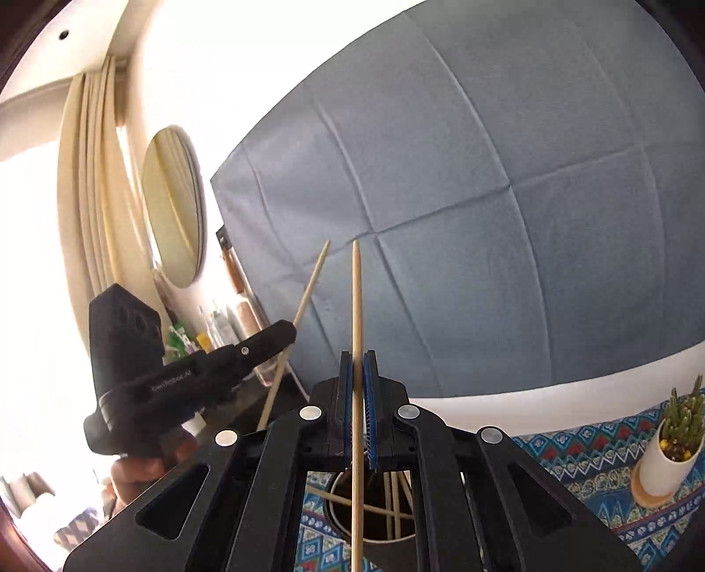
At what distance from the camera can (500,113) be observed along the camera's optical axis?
23.6 centimetres

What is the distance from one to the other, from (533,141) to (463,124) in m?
0.090

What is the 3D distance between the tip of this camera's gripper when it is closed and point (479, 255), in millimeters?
268

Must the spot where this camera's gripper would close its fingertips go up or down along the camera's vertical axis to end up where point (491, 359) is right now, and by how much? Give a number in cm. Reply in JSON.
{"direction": "down", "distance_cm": 6.5}

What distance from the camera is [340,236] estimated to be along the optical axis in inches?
17.04

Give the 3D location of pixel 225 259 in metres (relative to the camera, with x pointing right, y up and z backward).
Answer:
(-0.316, 0.083, -0.626)

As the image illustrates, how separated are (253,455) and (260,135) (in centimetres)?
54.3

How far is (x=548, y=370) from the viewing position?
1.028 feet

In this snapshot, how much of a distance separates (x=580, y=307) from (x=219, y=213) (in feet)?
2.474

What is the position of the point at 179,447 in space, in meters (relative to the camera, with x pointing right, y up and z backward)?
(-0.121, -0.109, -0.139)

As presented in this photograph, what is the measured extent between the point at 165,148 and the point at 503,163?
93.3 cm

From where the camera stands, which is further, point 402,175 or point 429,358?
point 429,358

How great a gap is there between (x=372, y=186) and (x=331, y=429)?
14.06 inches

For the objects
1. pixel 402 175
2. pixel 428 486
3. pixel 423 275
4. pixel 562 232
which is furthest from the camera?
pixel 423 275

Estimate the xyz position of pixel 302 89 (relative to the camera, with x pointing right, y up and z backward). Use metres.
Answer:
(-0.084, 0.348, -0.360)

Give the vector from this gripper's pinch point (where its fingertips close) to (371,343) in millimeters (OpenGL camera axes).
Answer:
(36, -55, -353)

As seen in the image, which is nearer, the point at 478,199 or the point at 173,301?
the point at 478,199

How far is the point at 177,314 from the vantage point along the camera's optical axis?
102.0 centimetres

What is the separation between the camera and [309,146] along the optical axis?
0.400m

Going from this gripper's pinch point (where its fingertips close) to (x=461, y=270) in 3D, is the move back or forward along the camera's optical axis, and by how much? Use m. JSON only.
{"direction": "forward", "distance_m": 0.214}

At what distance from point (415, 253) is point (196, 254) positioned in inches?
25.87

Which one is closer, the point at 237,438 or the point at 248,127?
the point at 237,438

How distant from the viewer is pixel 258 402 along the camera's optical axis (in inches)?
23.36

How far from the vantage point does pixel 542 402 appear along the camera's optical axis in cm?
32.7

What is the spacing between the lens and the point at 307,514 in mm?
293

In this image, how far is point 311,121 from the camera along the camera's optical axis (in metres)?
0.378

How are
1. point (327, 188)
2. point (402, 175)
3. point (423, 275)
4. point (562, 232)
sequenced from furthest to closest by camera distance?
point (327, 188) → point (423, 275) → point (402, 175) → point (562, 232)
